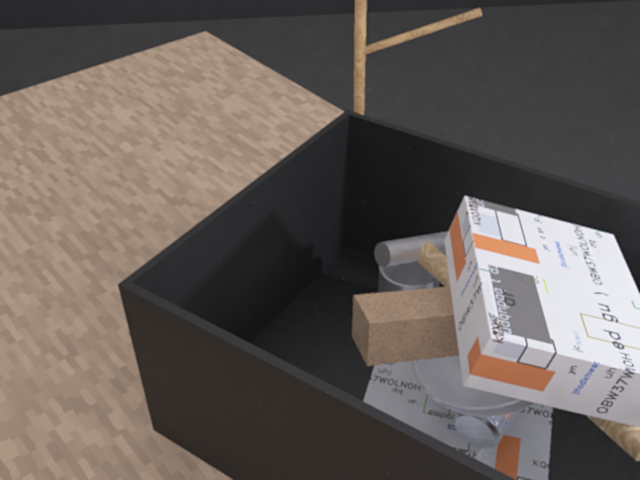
**Question:** How much further away from here is the surface at 111,8 than the surface at 154,365? [inches] Just the number.
**Answer:** 98.6

**Question:** For my depth test, please say which of the box seen at 405,325 and the surface at 379,421 is the farther object.
**Answer:** box seen at 405,325

**Question:** Figure out the depth difference between the surface at 368,285 and the closer surface at 626,222
[inches] Just the number.
**Answer:** 8.5

